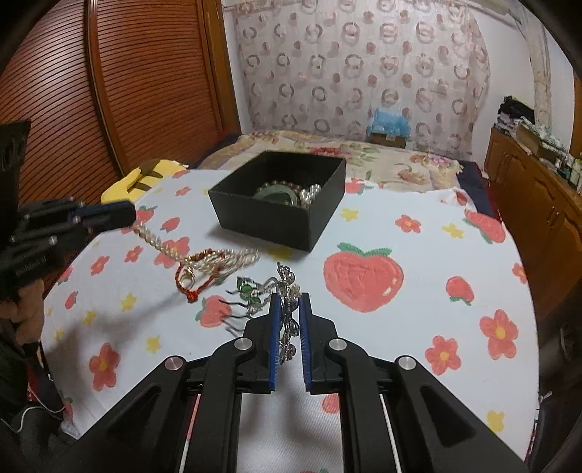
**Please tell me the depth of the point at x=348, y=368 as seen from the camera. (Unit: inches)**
2.6 in

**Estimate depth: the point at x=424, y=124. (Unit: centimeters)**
147.7 cm

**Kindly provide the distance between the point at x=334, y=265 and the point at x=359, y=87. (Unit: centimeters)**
198.9 cm

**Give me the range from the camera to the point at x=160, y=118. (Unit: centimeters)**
82.3 cm

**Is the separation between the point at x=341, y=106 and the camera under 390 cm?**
Yes

